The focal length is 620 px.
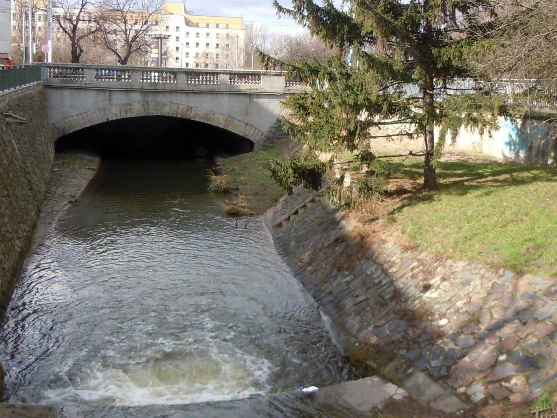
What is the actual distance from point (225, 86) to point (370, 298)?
1943 cm

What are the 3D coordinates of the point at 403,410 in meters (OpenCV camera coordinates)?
(1.67, 2.70, 8.59)

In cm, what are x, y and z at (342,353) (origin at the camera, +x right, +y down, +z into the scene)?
(111, 249, 1103)

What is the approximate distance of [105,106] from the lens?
2889 cm

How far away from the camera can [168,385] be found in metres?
9.60

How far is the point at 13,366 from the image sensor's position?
991 cm

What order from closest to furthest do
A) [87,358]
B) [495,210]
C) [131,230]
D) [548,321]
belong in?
[548,321]
[87,358]
[495,210]
[131,230]

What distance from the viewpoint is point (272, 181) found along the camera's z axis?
79.5 feet

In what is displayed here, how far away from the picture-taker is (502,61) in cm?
1159

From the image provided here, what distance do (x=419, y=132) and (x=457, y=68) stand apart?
161 centimetres

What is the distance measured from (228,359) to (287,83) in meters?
20.1

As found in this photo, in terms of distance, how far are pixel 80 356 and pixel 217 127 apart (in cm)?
2282

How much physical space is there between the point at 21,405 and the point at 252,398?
3104 mm

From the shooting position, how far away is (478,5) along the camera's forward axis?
1314 cm

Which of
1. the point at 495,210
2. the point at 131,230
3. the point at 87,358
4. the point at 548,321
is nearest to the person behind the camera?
the point at 548,321

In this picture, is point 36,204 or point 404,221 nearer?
point 404,221

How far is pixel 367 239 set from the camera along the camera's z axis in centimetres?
1375

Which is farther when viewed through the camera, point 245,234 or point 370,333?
point 245,234

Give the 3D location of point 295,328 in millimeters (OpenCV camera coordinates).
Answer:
(308, 2245, 11920)

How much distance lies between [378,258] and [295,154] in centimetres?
403

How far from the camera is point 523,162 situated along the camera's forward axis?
58.8ft

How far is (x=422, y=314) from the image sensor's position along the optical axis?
10.4 meters

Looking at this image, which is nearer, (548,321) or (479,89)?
(548,321)
